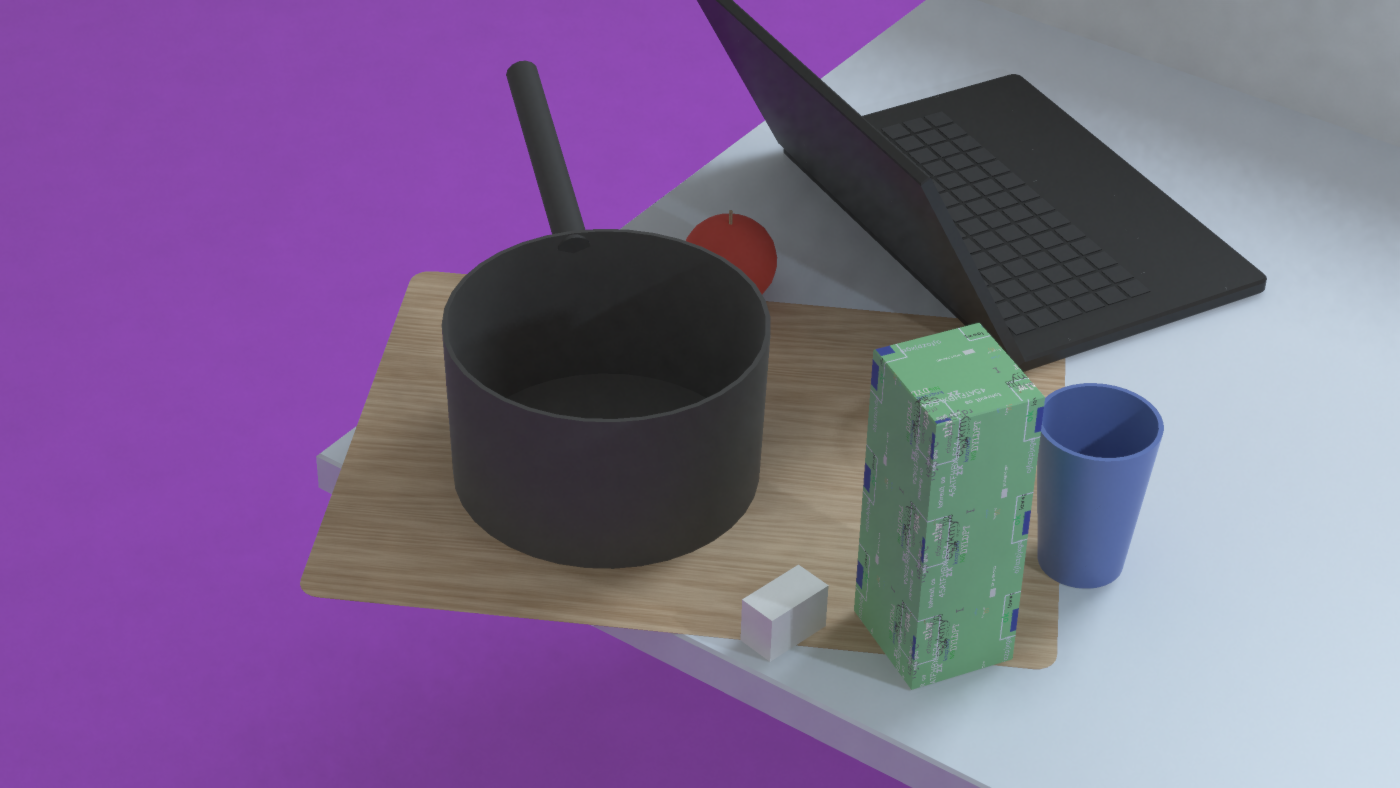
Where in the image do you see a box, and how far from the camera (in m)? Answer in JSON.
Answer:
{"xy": [946, 503], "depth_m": 1.481}

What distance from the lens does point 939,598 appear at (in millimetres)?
1524

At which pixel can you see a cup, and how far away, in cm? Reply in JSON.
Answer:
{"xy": [1089, 487], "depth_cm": 157.5}

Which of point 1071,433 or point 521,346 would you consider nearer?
point 1071,433

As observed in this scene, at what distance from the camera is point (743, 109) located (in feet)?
10.904

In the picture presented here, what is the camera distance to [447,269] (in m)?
3.039

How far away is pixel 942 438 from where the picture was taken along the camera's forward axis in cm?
145.0

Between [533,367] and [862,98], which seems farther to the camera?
[862,98]

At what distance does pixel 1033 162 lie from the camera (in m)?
1.990

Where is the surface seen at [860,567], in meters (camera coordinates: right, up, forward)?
(0.094, -0.102, 1.587)

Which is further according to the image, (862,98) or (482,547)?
(862,98)

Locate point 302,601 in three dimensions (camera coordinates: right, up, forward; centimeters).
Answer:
(-38.1, -19.9, 259.4)

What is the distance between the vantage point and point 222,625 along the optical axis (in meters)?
2.564

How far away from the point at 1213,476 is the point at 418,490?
50.3 cm

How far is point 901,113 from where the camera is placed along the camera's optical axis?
204.0 centimetres

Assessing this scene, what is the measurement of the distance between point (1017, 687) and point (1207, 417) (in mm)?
297

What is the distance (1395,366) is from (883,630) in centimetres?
46.2

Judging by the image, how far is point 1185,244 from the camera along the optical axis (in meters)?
1.909

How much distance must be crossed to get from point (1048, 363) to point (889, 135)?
28.1 cm
